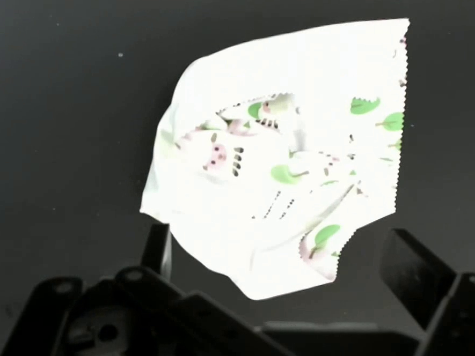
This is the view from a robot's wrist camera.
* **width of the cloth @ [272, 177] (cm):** 16.4
